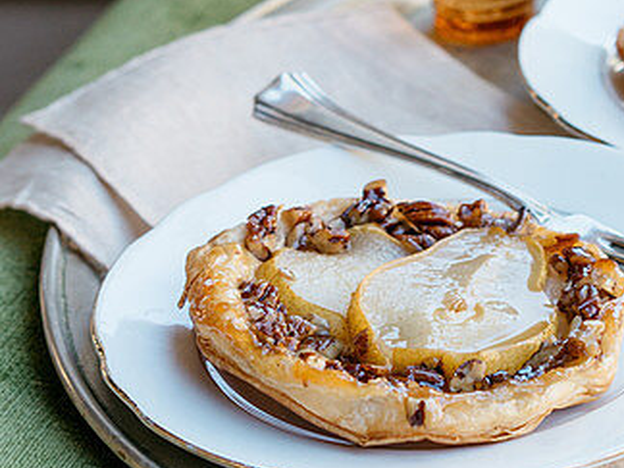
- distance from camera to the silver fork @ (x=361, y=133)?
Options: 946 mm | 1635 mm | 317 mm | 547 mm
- 946 mm
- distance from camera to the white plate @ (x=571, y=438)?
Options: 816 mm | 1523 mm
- 816 mm
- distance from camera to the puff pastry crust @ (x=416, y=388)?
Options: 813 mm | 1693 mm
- 813 mm
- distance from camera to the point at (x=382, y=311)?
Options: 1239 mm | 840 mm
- 840 mm
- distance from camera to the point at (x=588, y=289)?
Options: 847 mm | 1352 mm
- 847 mm
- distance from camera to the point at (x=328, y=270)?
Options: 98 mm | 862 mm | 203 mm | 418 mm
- 862 mm
